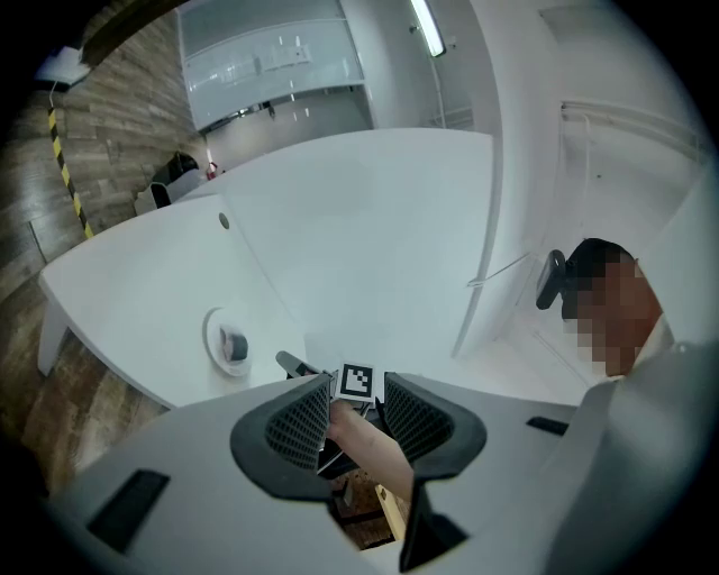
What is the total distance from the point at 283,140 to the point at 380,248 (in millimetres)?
2624

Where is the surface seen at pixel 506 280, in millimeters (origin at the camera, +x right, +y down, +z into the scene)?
(1494, -77, 1422)

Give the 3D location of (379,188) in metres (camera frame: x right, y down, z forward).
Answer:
(0.085, -0.445, 0.690)

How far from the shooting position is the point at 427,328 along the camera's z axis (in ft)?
4.678

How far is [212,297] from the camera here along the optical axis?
335mm

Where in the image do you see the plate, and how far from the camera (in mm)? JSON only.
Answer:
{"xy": [214, 337], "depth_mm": 286}

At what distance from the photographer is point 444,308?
1.350m

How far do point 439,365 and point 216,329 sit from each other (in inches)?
97.99

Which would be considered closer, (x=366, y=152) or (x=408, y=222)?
(x=366, y=152)

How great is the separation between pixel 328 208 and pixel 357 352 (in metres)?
1.038

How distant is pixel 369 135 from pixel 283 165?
0.364 m

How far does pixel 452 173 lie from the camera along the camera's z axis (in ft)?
2.438

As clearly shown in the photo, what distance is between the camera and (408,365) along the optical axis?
1.728 meters

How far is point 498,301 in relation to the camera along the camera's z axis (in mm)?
1588

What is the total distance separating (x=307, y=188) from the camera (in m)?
0.603

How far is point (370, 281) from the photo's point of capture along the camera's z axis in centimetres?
94.9

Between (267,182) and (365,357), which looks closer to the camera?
(267,182)

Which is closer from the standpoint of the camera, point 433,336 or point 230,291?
point 230,291
